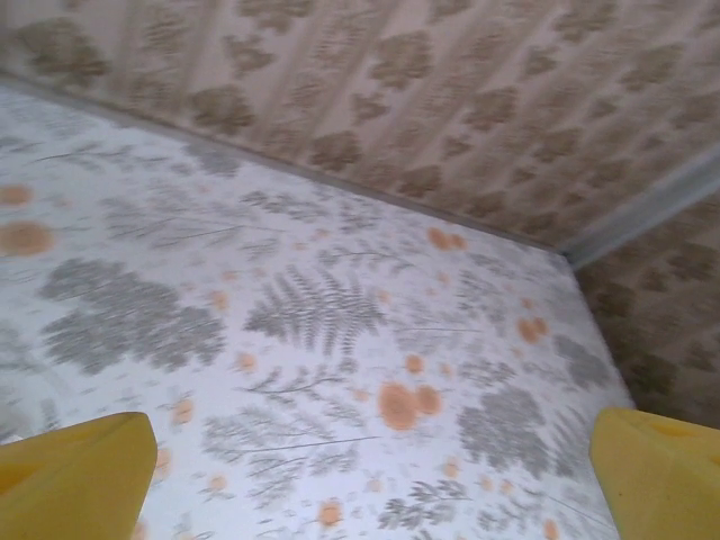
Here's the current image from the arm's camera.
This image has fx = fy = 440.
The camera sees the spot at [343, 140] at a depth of 20.8 in.
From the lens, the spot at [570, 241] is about 33.6 in away.
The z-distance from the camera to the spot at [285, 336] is 15.4 in.
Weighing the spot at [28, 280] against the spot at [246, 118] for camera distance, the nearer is the spot at [28, 280].
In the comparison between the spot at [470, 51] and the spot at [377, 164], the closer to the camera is the spot at [470, 51].
